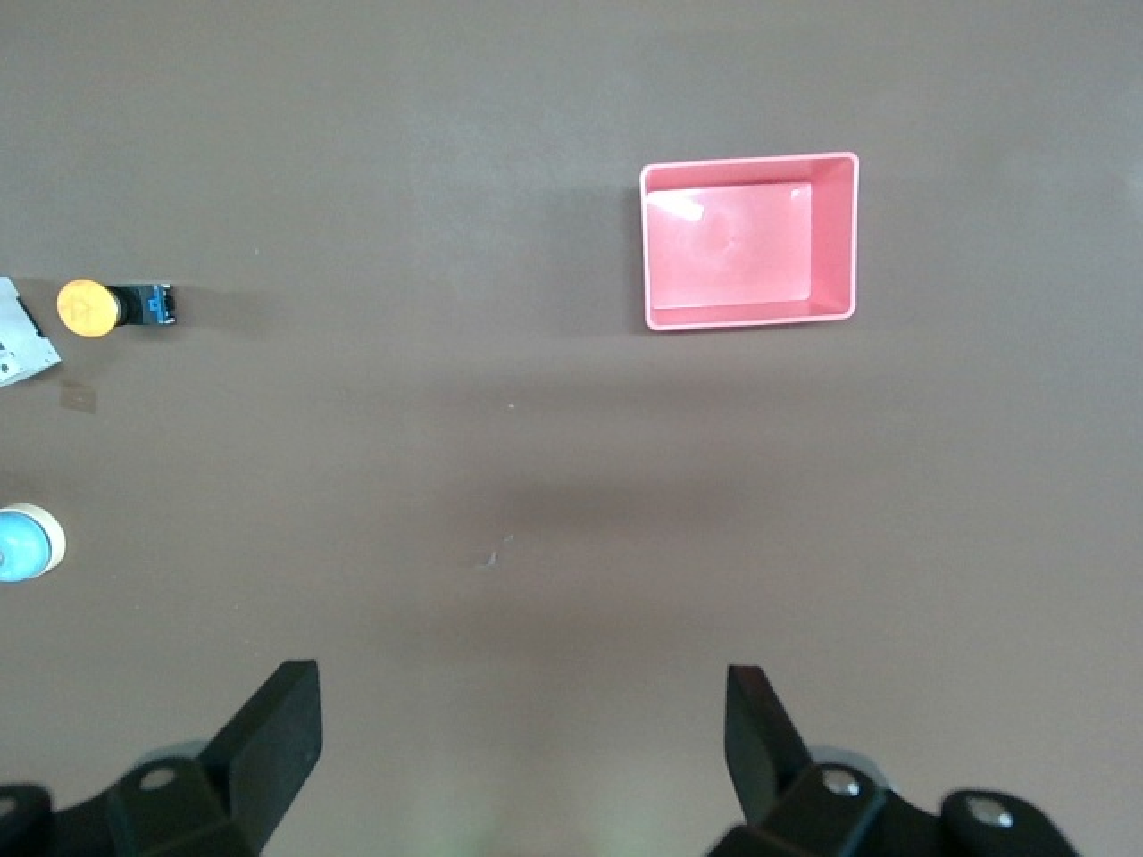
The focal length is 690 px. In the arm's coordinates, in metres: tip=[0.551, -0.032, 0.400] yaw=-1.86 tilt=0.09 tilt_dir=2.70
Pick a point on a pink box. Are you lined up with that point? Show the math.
Pink box: at (747, 236)
Spot straight below the gripper: (564, 403)
Error right in the picture ≈ 0.142 m
Error up in the picture ≈ 0.129 m
Picture right, in the arm's axes = (cos(yaw), sin(yaw)) = (cos(-1.86), sin(-1.86)) = (-0.285, -0.958)
Picture up, in the arm's axes = (-sin(yaw), cos(yaw)) = (0.958, -0.285)
Move = error right * picture right + error up * picture up = 0.142 * (-0.285, -0.958) + 0.129 * (0.958, -0.285) = (0.083, -0.173) m
Target = tip + move = (0.551, -0.032) + (0.083, -0.173) = (0.634, -0.205) m
Distance to move = sqrt(0.083^2 + (-0.173)^2) = 0.192 m
Lined up (within 0.02 m)? 0.192 >= 0.02, so no
